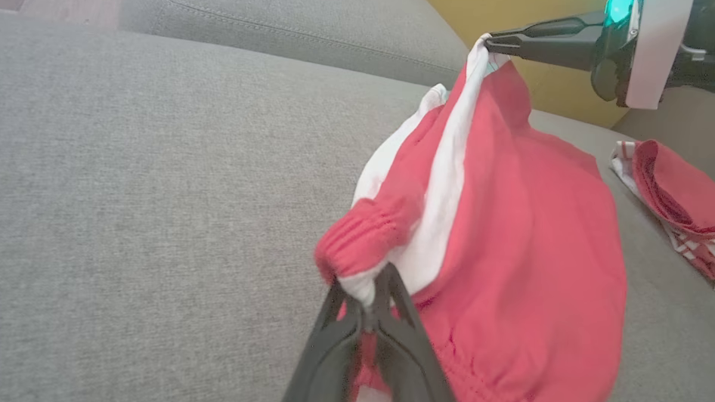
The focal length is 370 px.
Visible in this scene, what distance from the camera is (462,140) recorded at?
0.596 feet

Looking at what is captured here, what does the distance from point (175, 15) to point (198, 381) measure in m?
0.457

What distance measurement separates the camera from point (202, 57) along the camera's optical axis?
1.000 feet

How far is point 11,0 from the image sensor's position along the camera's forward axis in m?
0.925

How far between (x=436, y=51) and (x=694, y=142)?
0.534m

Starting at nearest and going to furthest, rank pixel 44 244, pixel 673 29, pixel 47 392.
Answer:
1. pixel 47 392
2. pixel 44 244
3. pixel 673 29

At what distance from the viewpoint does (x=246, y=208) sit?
0.647 ft

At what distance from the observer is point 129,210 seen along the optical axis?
0.175m

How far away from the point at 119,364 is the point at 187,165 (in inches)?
4.39

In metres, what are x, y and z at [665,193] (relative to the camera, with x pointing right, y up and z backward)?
(0.305, 0.008, -0.354)

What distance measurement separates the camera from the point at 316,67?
363 millimetres

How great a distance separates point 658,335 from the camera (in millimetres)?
245

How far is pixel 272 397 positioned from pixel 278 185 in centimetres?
11.7

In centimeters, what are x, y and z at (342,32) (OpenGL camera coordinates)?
(-2.1, 23.5, -54.1)

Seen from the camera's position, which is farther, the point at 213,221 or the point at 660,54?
the point at 660,54

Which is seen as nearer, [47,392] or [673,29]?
[47,392]

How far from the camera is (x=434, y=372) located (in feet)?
0.216

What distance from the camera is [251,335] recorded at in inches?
5.97

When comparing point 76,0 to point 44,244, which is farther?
point 76,0

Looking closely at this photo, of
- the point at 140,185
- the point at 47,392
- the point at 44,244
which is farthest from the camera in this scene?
the point at 140,185

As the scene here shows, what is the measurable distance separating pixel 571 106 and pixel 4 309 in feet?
2.630

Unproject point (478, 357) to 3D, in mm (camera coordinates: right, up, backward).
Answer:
(37, -48, -109)

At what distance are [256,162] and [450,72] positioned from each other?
1.638ft
